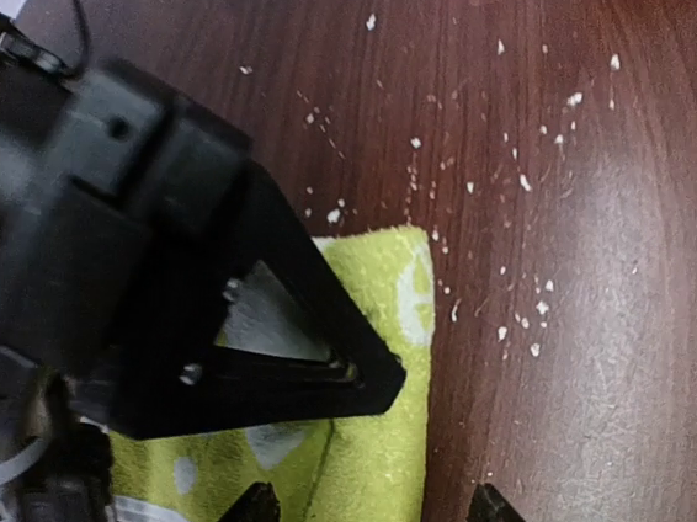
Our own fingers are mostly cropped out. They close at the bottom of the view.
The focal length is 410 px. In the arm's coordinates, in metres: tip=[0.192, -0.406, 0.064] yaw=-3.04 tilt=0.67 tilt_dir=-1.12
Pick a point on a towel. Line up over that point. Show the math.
Towel: at (346, 477)
Where the gripper would land: (393, 481)
Gap right in the picture: about -0.015 m
Gap up in the picture: about 0.001 m
Picture right, in the arm's axes = (cos(yaw), sin(yaw)) = (cos(-3.04), sin(-3.04)) = (-0.995, -0.101)
Picture up, in the arm's axes = (-sin(yaw), cos(yaw)) = (0.101, -0.995)
Move = gap right * picture right + gap up * picture up = -0.015 * (-0.995, -0.101) + 0.001 * (0.101, -0.995) = (0.015, 0.001) m
New position = tip + move = (0.192, -0.406) + (0.015, 0.001) = (0.207, -0.405) m
Length of the move = sqrt(0.015^2 + 0.001^2) = 0.015 m
Lined up to begin with (within 0.02 m)? 0.015 < 0.02, so yes
